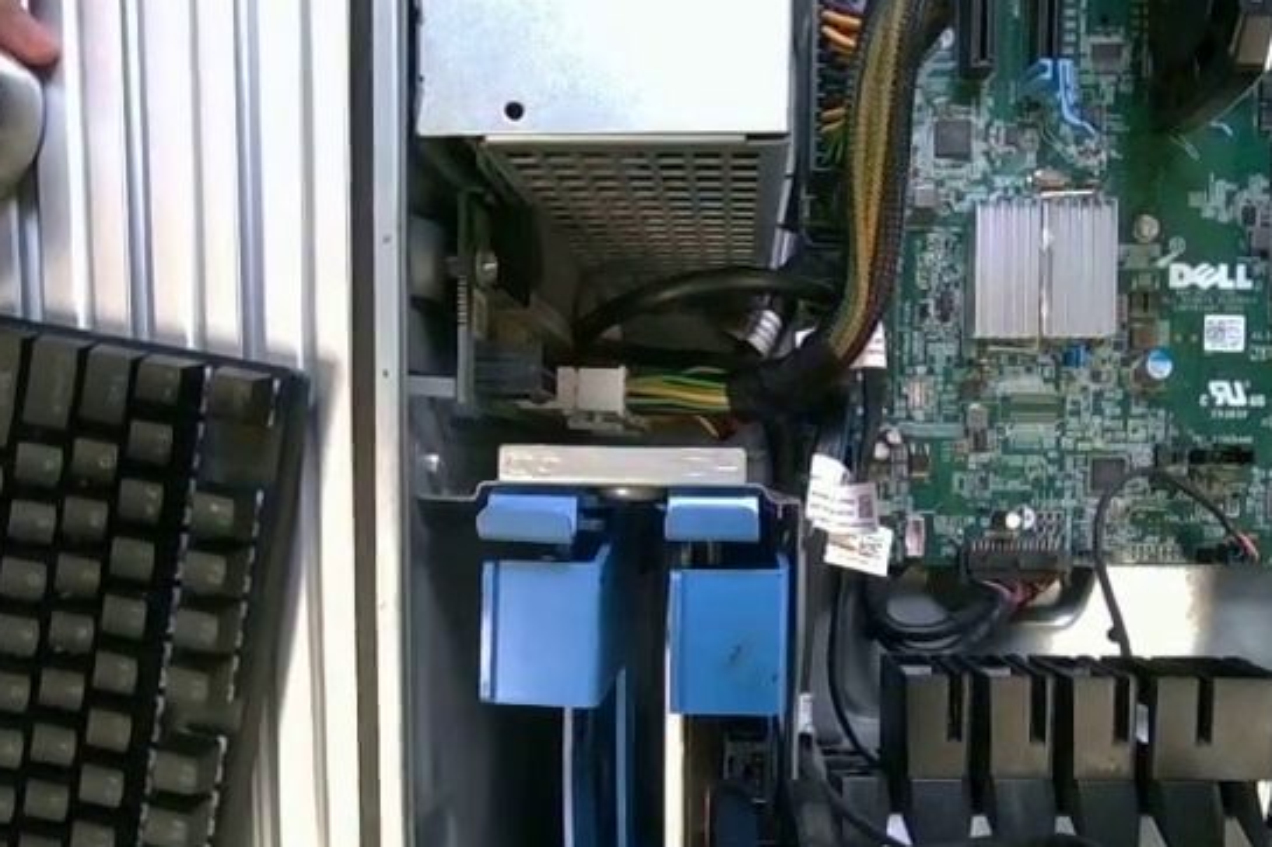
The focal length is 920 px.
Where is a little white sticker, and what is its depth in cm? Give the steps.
Location: (848, 551)
Endpoints: (825, 551), (890, 551)
Apparent span = 890 - 825 = 65 px
Physical span: about 1.8 cm
Distance = focal length * physical span / apparent span = 920 * 1.8 / 65 = 25.5 cm
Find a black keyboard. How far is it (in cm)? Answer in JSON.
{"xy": [127, 472], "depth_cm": 29.8}
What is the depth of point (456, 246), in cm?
18.0
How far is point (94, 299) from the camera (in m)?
0.330
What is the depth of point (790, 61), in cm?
15.1
